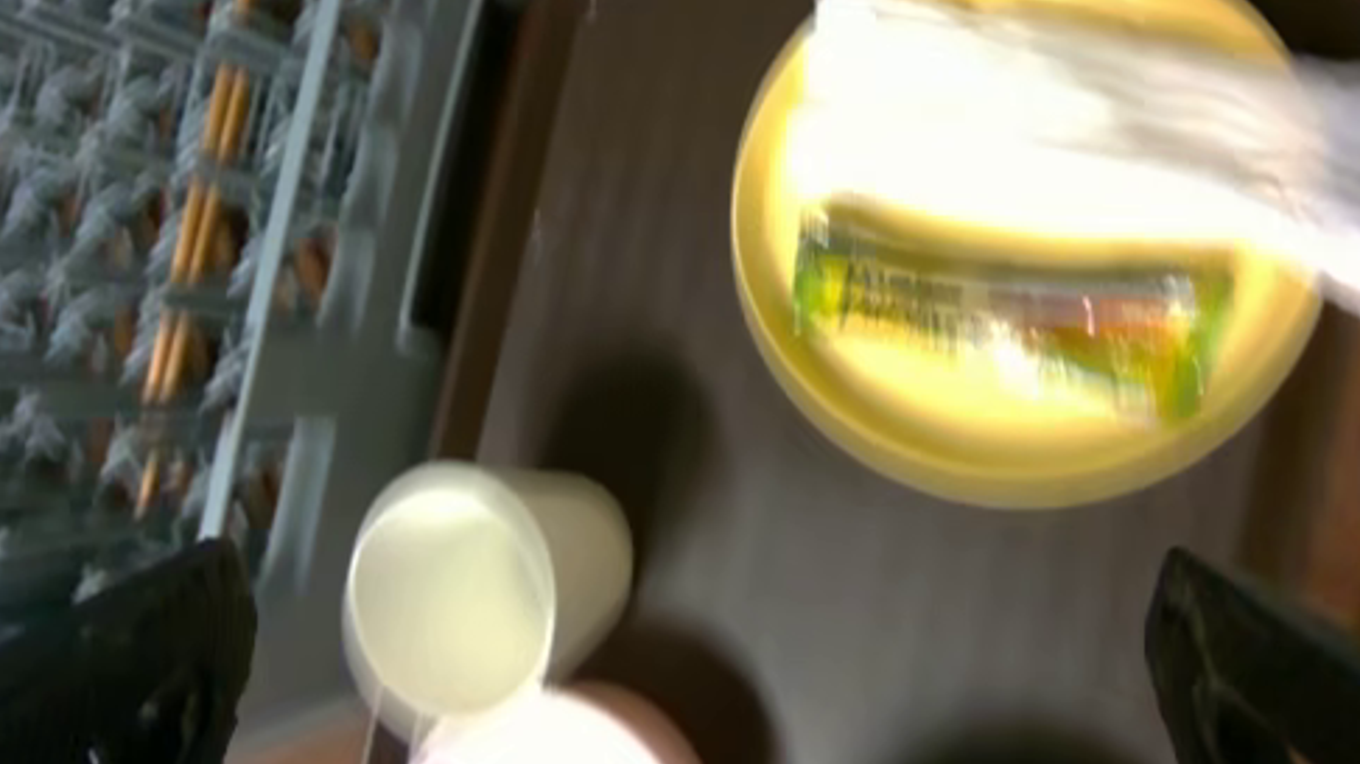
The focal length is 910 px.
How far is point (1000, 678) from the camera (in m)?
0.302
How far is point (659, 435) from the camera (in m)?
0.351
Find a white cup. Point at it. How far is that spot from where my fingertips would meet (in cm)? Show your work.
Where the fingertips would meet: pixel (686, 622), depth ≈ 9.5 cm
White cup: pixel (493, 555), depth ≈ 29.8 cm
Forward = object depth − fingertip depth = 29.8 − 9.5 = 20.3 cm
Right of the fingertips ≈ -6.4 cm
Down from the fingertips ≈ 5.3 cm
Total distance = √(forward² + right² + down²) = √(20.3² + (-6.4)² + 5.3²) = 21.9 cm
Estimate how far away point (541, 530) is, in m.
0.276
